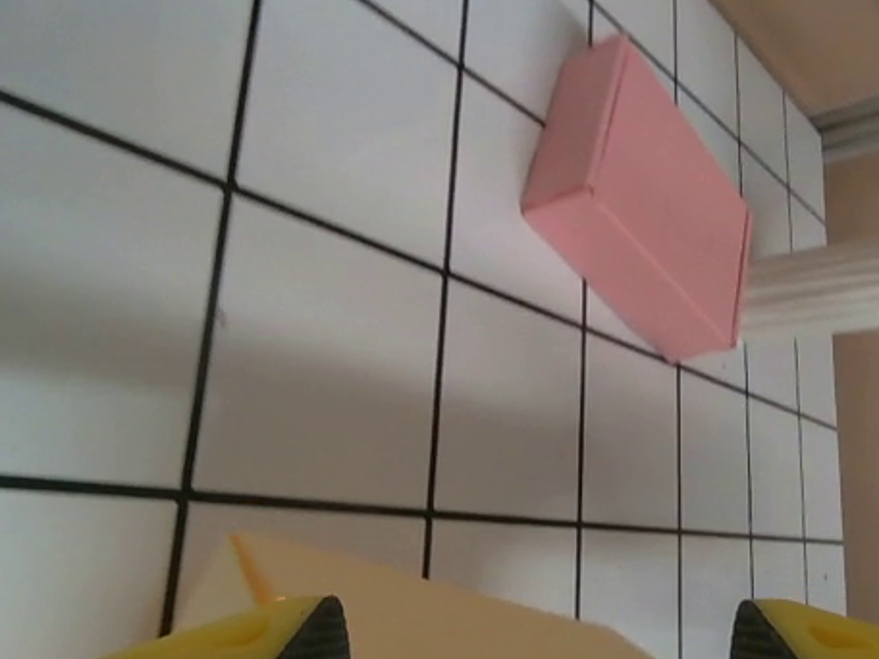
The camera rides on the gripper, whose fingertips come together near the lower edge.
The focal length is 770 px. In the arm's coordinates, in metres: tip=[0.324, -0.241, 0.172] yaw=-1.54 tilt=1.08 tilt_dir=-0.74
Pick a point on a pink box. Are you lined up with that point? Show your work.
Pink box: at (629, 195)
Spot straight below the gripper: (27, 579)
Gap right in the image ~ 0.221 m
Gap up in the image ~ 0.171 m
Image right, in the arm's axes = (cos(yaw), sin(yaw)) = (cos(-1.54), sin(-1.54)) = (0.031, -1.000)
Image up, in the arm's axes = (-sin(yaw), cos(yaw)) = (1.000, 0.031)
Move = gap right * image right + gap up * image up = 0.221 * (0.031, -1.000) + 0.171 * (1.000, 0.031) = (0.178, -0.216) m
New position = tip + move = (0.324, -0.241) + (0.178, -0.216) = (0.502, -0.457) m
Length of the move = sqrt(0.178**2 + (-0.216)**2) = 0.280 m
Lined up (within 0.02 m)? 0.280 >= 0.02, so no
